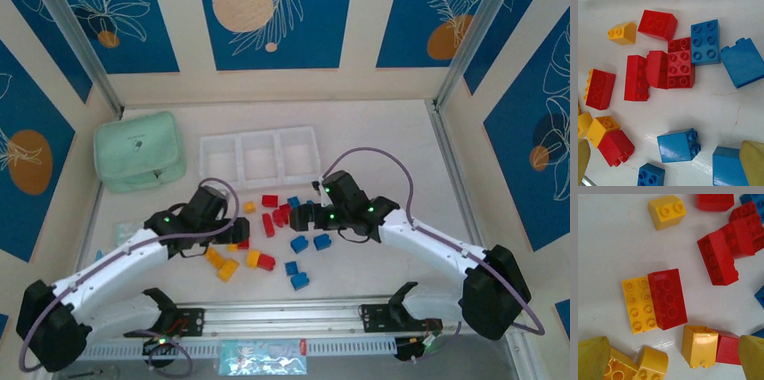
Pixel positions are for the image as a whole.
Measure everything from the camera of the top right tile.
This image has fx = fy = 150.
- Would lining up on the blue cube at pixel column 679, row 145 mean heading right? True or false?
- True
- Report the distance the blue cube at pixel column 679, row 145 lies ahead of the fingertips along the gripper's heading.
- 59 mm
